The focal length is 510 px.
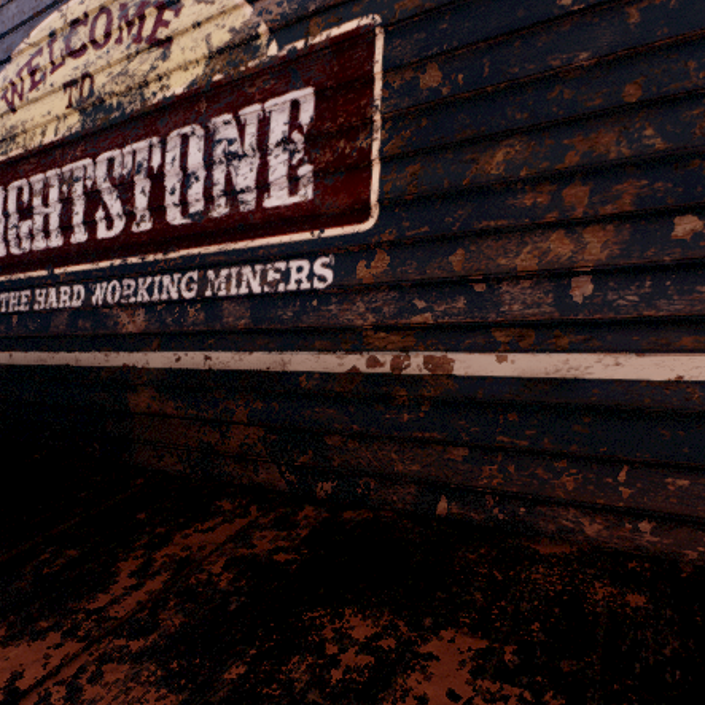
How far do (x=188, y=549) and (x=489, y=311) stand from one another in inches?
72.4

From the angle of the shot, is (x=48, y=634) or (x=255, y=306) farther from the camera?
(x=255, y=306)

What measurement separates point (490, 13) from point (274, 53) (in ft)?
4.00

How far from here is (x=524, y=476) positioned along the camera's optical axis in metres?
2.35

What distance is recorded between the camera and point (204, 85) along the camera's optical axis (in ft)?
10.9

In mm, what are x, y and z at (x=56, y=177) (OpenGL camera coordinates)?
(-2395, 1391, -4077)

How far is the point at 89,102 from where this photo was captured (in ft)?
12.7

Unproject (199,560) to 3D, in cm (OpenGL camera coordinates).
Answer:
(-73, -99, -226)

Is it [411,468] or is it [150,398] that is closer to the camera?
[411,468]

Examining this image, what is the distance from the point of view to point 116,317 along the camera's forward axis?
146 inches

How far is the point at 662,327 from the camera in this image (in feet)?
7.12

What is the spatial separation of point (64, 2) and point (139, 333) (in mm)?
2679

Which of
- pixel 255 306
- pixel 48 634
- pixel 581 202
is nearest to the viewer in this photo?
pixel 48 634

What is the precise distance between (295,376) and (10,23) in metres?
4.11

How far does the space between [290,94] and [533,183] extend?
1480mm

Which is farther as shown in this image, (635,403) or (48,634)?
(635,403)

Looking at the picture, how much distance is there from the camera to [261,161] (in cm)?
312

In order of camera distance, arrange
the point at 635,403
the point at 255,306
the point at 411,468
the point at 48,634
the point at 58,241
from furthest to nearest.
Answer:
1. the point at 58,241
2. the point at 255,306
3. the point at 411,468
4. the point at 635,403
5. the point at 48,634

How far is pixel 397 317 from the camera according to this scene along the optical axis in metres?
2.67

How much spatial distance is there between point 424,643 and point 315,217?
2202 millimetres

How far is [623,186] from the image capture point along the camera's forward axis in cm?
226

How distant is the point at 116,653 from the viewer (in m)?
1.69

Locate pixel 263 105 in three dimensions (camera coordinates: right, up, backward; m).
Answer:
(-0.54, 1.42, -3.11)
